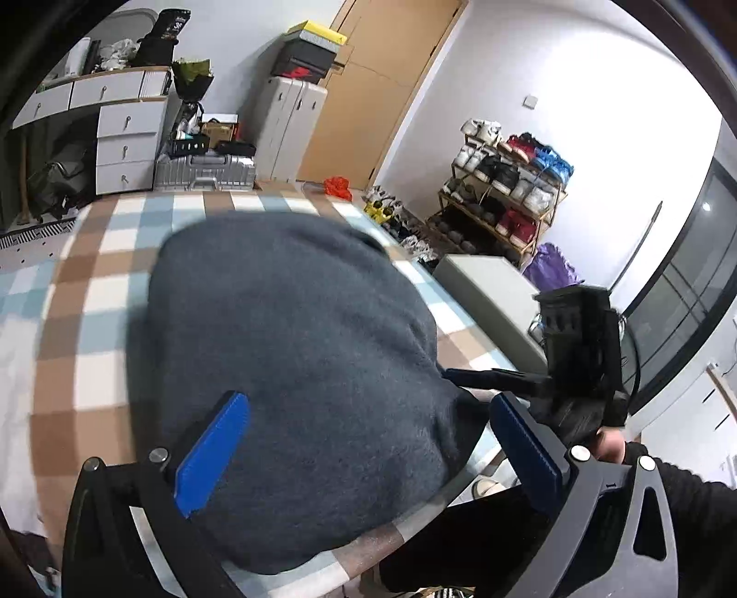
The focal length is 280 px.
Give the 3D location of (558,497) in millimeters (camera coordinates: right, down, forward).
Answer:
(52, 51, 54)

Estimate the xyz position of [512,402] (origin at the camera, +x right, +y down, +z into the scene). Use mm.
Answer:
(53, 33, 92)

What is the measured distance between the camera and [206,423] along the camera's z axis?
0.255 ft

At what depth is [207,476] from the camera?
6.6 cm

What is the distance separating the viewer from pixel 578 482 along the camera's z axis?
0.165 feet

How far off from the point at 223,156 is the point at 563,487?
4.050 feet

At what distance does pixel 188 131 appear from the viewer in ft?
2.838

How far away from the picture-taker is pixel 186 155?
84.4cm

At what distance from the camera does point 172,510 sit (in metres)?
0.041

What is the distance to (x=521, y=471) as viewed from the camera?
0.250 feet

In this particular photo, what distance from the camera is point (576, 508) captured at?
1.66 inches

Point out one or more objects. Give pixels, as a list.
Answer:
- white box [488, 295]
- silver suitcase [203, 173]
- dark grey fuzzy garment [295, 345]
- checked bedspread [92, 322]
- shoe rack [482, 221]
- wooden door [369, 92]
